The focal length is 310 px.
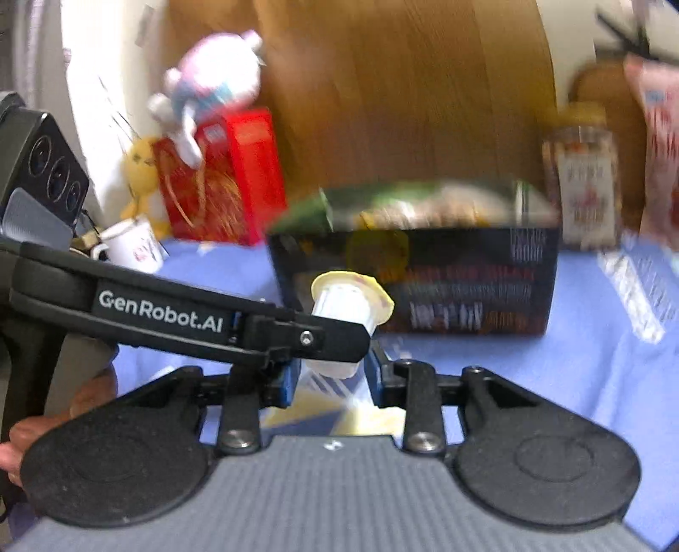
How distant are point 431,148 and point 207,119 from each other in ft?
1.043

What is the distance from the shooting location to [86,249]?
59.9 centimetres

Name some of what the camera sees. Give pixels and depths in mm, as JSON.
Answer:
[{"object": "flat packet", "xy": [340, 408], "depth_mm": 176}, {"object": "white mug", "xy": [132, 246], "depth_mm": 398}, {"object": "open dark box", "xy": [467, 276], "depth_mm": 186}, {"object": "red box", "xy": [238, 170], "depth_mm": 413}, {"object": "yellow toy", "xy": [142, 170], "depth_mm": 497}, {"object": "plush toy", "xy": [217, 81], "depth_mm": 355}]

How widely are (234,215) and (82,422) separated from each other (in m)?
0.425

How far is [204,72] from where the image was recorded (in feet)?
1.132

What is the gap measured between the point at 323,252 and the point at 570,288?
216 millimetres

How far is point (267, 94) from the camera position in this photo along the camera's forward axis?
46.2 cm

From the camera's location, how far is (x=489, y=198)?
269 millimetres

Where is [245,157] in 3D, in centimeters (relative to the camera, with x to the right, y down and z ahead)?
(-12.1, -16.2, 41.9)

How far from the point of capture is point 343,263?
21.3 centimetres

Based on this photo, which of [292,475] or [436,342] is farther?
[436,342]

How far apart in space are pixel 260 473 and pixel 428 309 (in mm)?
178

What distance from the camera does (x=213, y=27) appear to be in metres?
0.425

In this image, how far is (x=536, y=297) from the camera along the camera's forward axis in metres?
0.175

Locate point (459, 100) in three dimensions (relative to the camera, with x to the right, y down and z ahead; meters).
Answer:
(0.167, -0.221, 0.341)

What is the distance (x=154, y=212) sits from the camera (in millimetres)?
527

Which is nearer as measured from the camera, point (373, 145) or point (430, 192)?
point (430, 192)
